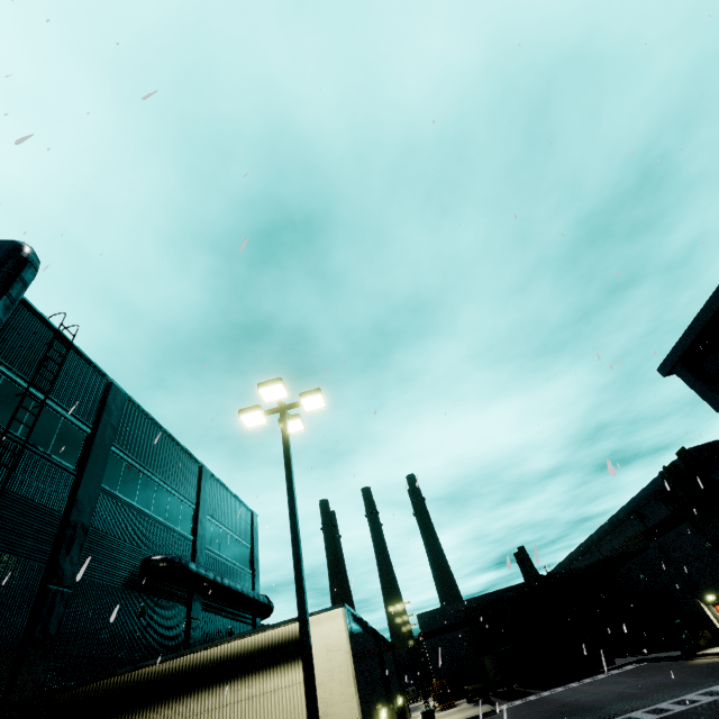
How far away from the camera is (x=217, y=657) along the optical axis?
8.49m

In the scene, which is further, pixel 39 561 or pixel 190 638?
pixel 190 638

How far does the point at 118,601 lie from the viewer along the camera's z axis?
41.1ft

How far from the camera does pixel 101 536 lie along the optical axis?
12.5m

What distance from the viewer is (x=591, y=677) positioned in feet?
115

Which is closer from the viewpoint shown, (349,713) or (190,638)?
(349,713)

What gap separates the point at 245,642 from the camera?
28.2 feet

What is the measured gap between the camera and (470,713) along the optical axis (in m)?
33.5

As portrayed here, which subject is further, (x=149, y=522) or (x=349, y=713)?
(x=149, y=522)

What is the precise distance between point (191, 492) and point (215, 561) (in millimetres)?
4145

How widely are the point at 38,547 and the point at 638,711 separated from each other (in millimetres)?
27210

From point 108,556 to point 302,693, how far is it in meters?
8.94

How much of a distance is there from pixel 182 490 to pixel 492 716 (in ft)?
110

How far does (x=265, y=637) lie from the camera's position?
861cm

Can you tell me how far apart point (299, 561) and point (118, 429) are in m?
11.4

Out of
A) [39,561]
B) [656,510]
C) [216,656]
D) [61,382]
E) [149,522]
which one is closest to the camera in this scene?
[216,656]

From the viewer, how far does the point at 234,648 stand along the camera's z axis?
855 centimetres

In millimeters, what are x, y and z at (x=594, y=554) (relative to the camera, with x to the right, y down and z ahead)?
(27927, 23128, 42656)

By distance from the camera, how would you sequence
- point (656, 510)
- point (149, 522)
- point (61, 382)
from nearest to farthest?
1. point (61, 382)
2. point (149, 522)
3. point (656, 510)

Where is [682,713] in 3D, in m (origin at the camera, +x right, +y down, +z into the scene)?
(13.89, 15.24, 15.46)

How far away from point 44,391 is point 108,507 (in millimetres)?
4807

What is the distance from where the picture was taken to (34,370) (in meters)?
11.7

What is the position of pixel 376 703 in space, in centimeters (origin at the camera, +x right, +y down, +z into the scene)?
(53, 1049, 1095)
